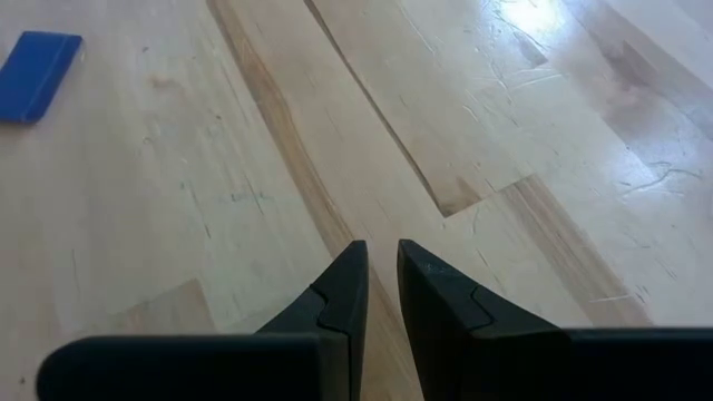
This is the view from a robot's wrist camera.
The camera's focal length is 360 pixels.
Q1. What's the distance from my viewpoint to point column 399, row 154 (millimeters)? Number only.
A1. 144

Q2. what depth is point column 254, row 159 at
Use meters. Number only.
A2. 0.141

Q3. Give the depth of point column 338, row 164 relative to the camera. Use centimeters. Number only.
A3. 14.1

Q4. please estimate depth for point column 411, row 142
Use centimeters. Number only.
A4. 14.6

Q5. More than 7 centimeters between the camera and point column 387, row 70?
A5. Yes

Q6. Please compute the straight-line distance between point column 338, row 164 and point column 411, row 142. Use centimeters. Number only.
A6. 3.1

